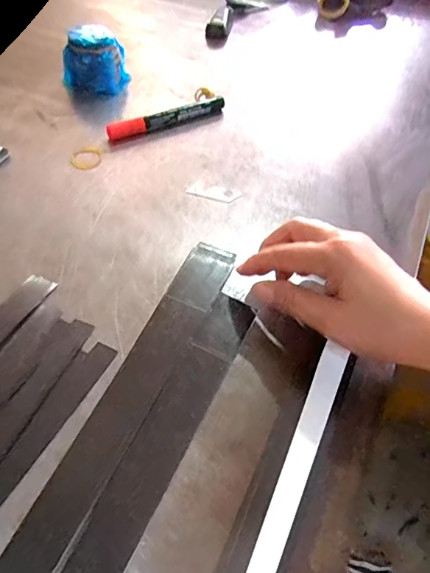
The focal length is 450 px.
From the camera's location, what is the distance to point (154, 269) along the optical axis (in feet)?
1.151

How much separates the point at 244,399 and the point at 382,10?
77.0 cm

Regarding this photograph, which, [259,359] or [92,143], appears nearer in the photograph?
[259,359]

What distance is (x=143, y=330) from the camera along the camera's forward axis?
1.038ft

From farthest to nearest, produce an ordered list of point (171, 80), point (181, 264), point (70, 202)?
point (171, 80)
point (70, 202)
point (181, 264)

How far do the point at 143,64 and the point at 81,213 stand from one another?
0.295m

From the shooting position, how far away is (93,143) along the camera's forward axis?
456mm

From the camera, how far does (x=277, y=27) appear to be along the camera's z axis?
2.306ft

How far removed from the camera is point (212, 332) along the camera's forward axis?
1.031ft

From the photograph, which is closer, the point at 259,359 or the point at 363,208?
the point at 259,359

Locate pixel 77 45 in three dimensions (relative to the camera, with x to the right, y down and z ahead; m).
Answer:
(-0.151, -0.265, 0.498)

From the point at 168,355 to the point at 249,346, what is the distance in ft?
0.184

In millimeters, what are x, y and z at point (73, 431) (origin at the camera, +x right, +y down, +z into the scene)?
(-84, 87, 270)

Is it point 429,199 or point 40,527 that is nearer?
point 40,527

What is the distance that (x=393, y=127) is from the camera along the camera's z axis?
1.688 feet

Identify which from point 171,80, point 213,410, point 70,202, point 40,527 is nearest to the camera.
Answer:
point 40,527

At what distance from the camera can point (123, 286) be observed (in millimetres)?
339

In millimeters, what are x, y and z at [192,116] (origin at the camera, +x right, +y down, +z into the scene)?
(-24, -182, 487)

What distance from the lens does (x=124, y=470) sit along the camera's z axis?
25.7 cm

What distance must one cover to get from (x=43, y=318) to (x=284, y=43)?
0.586 meters

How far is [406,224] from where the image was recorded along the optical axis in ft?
1.357

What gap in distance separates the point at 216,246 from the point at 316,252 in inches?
4.55

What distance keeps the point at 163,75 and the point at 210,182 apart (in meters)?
0.225
